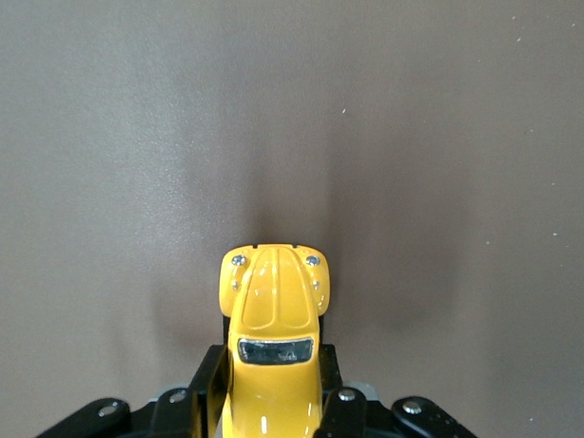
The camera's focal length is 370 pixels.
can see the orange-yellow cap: No
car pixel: (272, 302)
